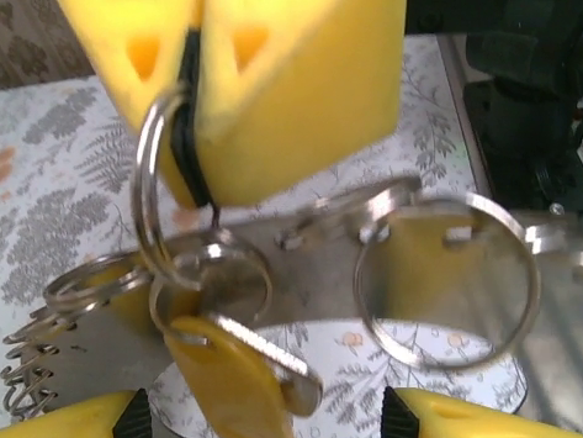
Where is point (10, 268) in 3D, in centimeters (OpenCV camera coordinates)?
(-27.3, 4.8, 44.5)

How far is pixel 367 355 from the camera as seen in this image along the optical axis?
12.82 inches

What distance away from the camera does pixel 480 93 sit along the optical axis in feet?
1.608

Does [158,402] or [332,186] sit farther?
[332,186]

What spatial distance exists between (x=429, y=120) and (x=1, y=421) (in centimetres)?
45.6

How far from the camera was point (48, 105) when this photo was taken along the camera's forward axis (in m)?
0.664

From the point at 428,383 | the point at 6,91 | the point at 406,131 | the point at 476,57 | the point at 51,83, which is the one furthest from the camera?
the point at 51,83

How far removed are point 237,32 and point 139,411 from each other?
67mm

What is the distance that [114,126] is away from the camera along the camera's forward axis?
1.938 feet

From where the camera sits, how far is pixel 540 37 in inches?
12.70

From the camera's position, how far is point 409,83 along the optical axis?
1.766 ft

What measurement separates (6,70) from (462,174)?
743 millimetres

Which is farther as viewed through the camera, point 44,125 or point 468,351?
point 44,125

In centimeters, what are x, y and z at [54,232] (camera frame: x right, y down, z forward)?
(-24.0, 1.4, 47.0)

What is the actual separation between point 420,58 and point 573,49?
0.852 ft

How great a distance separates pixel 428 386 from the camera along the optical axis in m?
0.305

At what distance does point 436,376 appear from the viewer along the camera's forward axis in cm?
30.7

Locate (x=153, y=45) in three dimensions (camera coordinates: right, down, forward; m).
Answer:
(-0.017, -0.022, 0.060)

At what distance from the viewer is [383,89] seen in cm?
7.1

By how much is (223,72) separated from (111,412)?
58mm

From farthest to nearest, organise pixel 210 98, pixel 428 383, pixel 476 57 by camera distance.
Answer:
pixel 476 57, pixel 428 383, pixel 210 98

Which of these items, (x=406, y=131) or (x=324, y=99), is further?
(x=406, y=131)

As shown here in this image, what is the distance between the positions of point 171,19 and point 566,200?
15.44 inches
